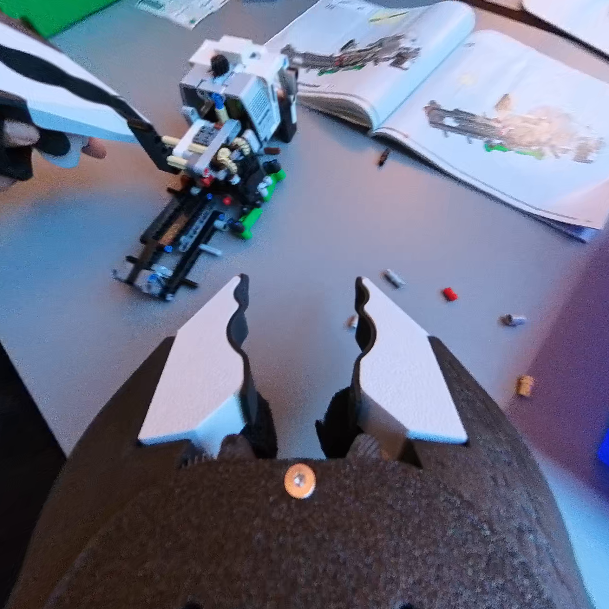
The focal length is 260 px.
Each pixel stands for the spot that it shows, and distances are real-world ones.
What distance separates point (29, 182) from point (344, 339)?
1.127 ft

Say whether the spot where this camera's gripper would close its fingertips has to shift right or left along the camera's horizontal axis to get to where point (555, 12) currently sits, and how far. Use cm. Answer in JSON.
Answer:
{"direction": "right", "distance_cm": 27.3}

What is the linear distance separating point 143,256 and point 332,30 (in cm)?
33.9

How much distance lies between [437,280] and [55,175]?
0.372 m

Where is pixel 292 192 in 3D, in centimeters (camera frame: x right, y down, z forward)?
(-1.1, -10.1, 22.8)

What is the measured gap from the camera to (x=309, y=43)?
29.2 centimetres

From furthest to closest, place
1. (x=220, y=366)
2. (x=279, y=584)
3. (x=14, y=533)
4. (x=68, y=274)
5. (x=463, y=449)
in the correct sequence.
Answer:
1. (x=68, y=274)
2. (x=14, y=533)
3. (x=220, y=366)
4. (x=463, y=449)
5. (x=279, y=584)

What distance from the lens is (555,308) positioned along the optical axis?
0.581 ft

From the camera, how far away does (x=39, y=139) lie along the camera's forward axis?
0.182 meters

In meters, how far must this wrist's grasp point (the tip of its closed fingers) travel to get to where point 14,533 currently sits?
0.239

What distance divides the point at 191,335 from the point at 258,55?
0.223 m

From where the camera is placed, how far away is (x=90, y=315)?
20.2cm

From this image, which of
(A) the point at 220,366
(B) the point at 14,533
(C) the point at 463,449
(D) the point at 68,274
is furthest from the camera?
(D) the point at 68,274

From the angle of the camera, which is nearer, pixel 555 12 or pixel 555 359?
pixel 555 359

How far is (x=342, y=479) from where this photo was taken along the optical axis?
0.163 ft

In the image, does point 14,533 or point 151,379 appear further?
point 14,533

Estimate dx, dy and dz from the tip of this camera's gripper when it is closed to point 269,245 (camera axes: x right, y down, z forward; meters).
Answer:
(-0.028, -0.034, 0.060)

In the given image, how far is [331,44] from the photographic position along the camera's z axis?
28.9 centimetres

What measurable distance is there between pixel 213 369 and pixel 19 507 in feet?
0.672

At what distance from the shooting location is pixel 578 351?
0.547 feet

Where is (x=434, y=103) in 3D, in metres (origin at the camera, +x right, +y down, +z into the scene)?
(0.121, -0.187, 0.238)

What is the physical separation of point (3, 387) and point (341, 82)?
38.0 cm

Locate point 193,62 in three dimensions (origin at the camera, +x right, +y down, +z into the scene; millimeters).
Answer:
(-85, -186, 197)

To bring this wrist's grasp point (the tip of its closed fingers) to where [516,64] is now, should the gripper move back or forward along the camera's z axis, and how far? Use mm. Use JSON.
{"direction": "forward", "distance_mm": 97}

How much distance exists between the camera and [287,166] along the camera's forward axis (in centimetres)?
23.8

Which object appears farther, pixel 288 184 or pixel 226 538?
pixel 288 184

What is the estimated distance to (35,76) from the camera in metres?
0.173
